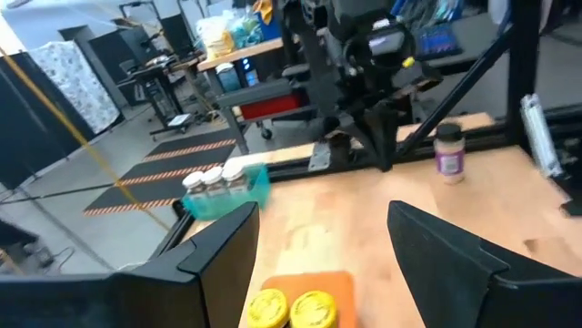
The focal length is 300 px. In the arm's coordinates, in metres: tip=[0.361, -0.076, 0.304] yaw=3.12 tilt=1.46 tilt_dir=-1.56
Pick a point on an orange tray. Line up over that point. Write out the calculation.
Orange tray: at (336, 282)
Spot straight below the gripper: below the picture
Offset right in the picture ≈ -0.017 m
Offset up in the picture ≈ 0.181 m
Picture right, in the arm's axes = (cos(yaw), sin(yaw)) = (cos(3.12), sin(3.12)) = (-1.000, 0.022)
Picture up, in the arm's axes = (-sin(yaw), cos(yaw)) = (-0.022, -1.000)
Move = offset right · picture right + offset up · picture up = -0.017 · (-1.000, 0.022) + 0.181 · (-0.022, -1.000) = (0.013, -0.181) m
Target = tip + move = (0.361, -0.076) + (0.013, -0.181) = (0.374, -0.257) m
Length of the move = √(0.013² + (-0.181)²) = 0.181 m
Already lined up (within 0.02 m)? 0.181 ≥ 0.02, so no
